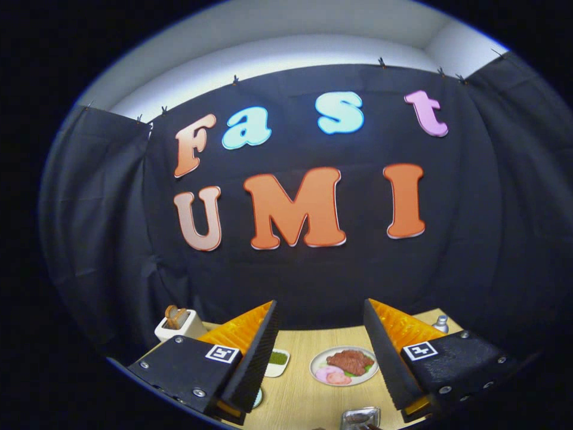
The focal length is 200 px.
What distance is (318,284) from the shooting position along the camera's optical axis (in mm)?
713

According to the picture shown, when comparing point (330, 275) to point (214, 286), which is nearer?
point (330, 275)

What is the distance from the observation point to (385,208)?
0.62 meters

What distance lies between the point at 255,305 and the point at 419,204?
0.84 meters

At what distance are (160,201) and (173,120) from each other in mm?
522

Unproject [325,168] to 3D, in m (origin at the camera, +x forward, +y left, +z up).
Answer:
(0.656, -0.132, 0.189)

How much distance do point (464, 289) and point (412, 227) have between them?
18.59 inches

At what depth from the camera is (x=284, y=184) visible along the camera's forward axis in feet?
2.31

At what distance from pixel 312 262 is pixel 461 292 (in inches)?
28.28

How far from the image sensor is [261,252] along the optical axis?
762 mm

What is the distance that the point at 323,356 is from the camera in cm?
45.7

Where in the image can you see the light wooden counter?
(304, 400)

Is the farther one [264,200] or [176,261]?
[176,261]

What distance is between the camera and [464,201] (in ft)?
1.70

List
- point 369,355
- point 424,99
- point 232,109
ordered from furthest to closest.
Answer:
point 232,109, point 424,99, point 369,355

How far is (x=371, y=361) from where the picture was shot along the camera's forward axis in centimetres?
37.0

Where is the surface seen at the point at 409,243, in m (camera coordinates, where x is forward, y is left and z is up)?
(0.605, -0.445, -0.118)

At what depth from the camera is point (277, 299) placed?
0.77 metres
